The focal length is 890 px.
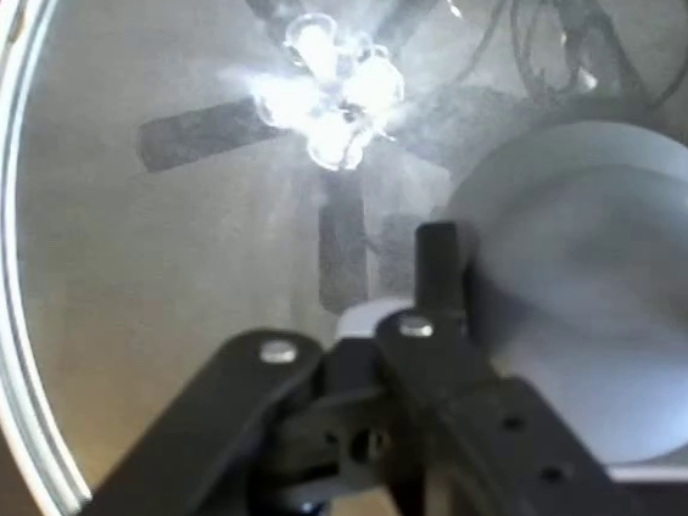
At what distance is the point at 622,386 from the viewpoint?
0.490 ft

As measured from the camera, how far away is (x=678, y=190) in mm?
153

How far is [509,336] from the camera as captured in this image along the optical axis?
153 millimetres

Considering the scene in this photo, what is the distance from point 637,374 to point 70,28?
145 millimetres

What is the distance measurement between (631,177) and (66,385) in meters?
0.138

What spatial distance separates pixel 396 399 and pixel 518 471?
2.9 cm

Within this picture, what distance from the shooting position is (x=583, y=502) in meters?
0.084

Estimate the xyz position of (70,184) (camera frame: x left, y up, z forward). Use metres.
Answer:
(0.063, 0.018, 0.216)

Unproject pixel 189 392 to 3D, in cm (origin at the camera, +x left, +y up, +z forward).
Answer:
(1.9, -1.6, 11.4)

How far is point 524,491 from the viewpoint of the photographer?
0.285ft

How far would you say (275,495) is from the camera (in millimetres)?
117

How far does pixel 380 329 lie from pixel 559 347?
0.039 metres

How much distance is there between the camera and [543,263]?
152 millimetres

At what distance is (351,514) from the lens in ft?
0.701

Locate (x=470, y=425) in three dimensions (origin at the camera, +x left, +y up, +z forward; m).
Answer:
(-0.014, -0.018, 0.097)

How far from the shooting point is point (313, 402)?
0.117m

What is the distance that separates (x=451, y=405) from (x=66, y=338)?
0.461 ft

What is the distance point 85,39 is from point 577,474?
0.531ft
